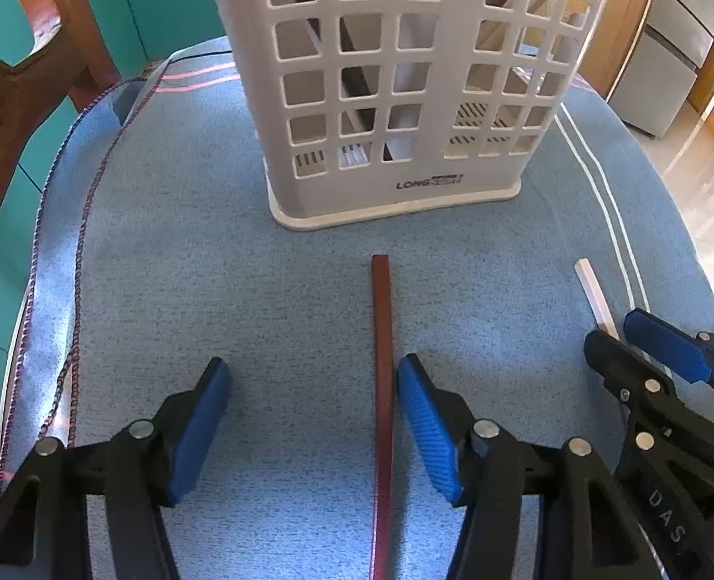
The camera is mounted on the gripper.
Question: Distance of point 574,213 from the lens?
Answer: approximately 16.1 cm

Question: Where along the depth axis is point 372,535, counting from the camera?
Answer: approximately 9.8 cm

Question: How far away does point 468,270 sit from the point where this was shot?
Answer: approximately 14.4 cm

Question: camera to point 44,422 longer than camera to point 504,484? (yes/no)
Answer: yes

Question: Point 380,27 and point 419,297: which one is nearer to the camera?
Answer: point 380,27

